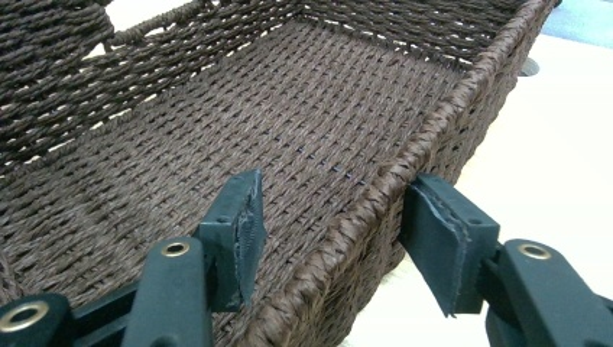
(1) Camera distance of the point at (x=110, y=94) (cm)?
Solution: Roughly 25.8 centimetres
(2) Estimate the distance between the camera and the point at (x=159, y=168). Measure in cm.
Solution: Roughly 23.0 centimetres
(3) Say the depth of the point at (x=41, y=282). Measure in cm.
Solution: Roughly 17.8 centimetres
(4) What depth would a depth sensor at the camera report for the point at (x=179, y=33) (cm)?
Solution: Roughly 28.4 centimetres
